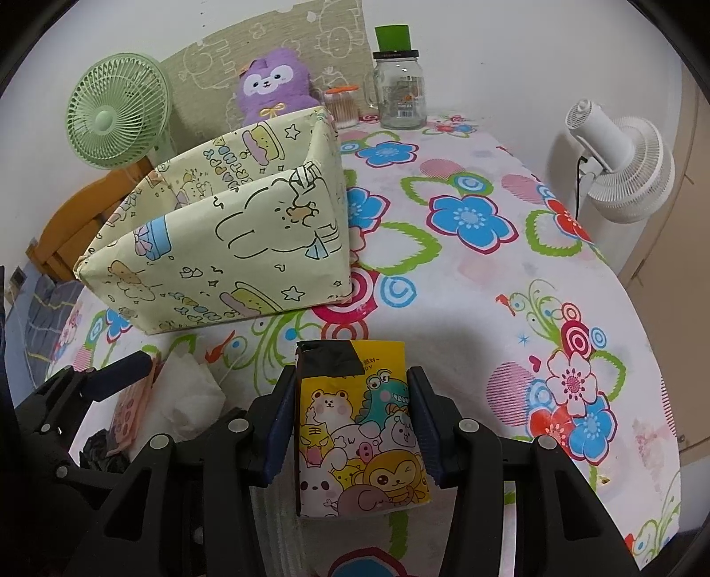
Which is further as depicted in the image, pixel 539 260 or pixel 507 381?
pixel 539 260

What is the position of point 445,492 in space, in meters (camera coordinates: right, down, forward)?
(0.045, 0.092, 0.104)

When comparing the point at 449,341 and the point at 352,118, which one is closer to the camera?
the point at 449,341

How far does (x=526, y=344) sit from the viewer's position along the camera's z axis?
0.462 ft

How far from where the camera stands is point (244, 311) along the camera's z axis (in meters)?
0.17

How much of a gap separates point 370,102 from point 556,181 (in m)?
0.55

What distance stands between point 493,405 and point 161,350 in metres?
0.24

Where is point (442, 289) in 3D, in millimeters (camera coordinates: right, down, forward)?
(60, -10, 176)

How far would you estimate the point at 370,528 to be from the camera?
9.9cm

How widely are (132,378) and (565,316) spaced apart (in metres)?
0.30

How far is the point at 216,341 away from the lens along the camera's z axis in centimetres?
18.2

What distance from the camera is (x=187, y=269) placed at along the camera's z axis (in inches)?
5.30

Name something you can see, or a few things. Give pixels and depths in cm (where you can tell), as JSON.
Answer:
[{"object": "yellow cartoon-animal tissue pack", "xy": [360, 435], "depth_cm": 9.2}, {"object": "purple plush", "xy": [271, 84], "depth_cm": 32.7}, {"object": "green-lidded glass jar", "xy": [400, 84]}, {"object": "green fan", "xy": [116, 111]}, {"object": "cotton-swab jar", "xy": [342, 107], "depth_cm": 38.9}, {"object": "white fan", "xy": [621, 164]}]

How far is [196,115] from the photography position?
0.42 metres

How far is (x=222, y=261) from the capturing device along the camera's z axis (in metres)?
0.13

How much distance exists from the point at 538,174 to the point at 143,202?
2.688ft

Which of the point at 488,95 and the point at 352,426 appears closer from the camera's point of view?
the point at 352,426

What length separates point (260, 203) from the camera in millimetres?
111
